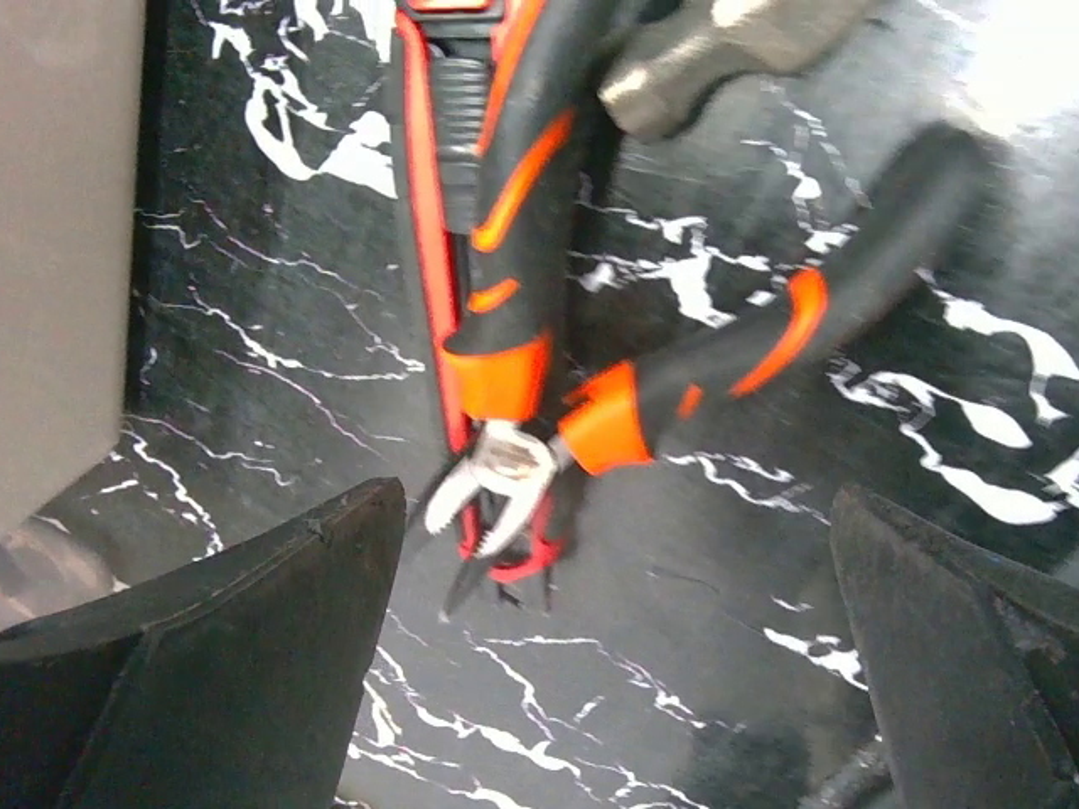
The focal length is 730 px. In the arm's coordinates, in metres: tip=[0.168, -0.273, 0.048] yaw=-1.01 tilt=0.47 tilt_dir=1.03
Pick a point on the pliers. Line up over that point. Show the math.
Pliers: pixel (646, 395)
Where the gripper would land: (621, 482)
Error right in the picture ≈ 0.004 m
Error up in the picture ≈ 0.020 m
Picture right, in the arm's axes = (cos(yaw), sin(yaw)) = (cos(-1.01), sin(-1.01)) = (0.532, -0.847)
Picture up, in the arm's axes = (-sin(yaw), cos(yaw)) = (0.847, 0.532)
Move = error right · picture right + error up · picture up = 0.004 · (0.532, -0.847) + 0.020 · (0.847, 0.532) = (0.019, 0.007) m
Target = tip + move = (0.168, -0.273) + (0.019, 0.007) = (0.187, -0.266) m
Distance to move = √(0.019² + 0.007²) = 0.02025 m
Lined up before the move (within 0.02 m)? 0.02025 ≥ 0.02, so no
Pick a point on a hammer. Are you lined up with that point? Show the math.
Hammer: pixel (725, 37)
Where the gripper would land: (621, 482)
Error right in the picture ≈ 0.015 m
Error up in the picture ≈ 0.085 m
Picture right, in the arm's axes = (cos(yaw), sin(yaw)) = (cos(-1.01), sin(-1.01)) = (0.532, -0.847)
Picture up, in the arm's axes = (-sin(yaw), cos(yaw)) = (0.847, 0.532)
Move = error right · picture right + error up · picture up = 0.015 · (0.532, -0.847) + 0.085 · (0.847, 0.532) = (0.080, 0.033) m
Target = tip + move = (0.168, -0.273) + (0.080, 0.033) = (0.248, -0.240) m
Distance to move = √(0.080² + 0.033²) = 0.087 m
Lined up (within 0.02 m)? 0.087 ≥ 0.02, so no
